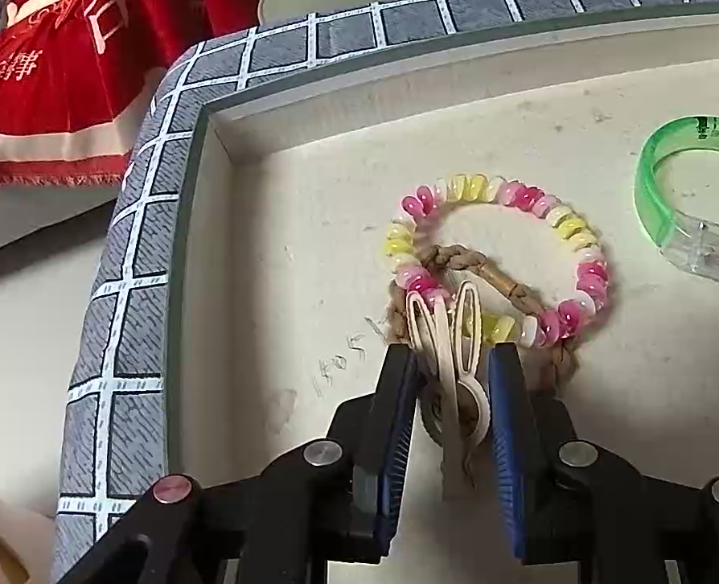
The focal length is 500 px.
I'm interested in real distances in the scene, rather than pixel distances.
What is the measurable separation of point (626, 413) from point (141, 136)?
26.1cm

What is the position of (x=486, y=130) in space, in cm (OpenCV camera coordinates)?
(4.9, -6.4, 18.5)

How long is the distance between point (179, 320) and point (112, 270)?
78mm

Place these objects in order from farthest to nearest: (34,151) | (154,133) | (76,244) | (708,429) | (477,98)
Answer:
(76,244), (34,151), (154,133), (477,98), (708,429)

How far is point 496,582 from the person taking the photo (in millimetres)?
106

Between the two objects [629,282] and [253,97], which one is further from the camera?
[253,97]

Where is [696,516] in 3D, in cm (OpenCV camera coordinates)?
(4.9, 3.7, 5.8)

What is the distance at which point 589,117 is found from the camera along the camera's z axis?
17.7 centimetres

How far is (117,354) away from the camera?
6.54 inches

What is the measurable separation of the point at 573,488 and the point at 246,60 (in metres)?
0.267

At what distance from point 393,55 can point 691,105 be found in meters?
0.132

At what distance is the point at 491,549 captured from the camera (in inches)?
4.33

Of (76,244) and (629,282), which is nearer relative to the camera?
(629,282)

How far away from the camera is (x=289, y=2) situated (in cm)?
44.2

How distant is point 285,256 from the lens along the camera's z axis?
0.572ft

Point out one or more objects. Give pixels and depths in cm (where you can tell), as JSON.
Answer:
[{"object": "beige hair clip", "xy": [453, 350], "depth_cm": 12.2}, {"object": "cream tray", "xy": [223, 133], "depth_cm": 19.2}, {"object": "pink-and-yellow bead bracelet", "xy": [497, 253]}]

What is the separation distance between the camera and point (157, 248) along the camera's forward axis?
190 millimetres

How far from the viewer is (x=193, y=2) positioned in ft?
1.864
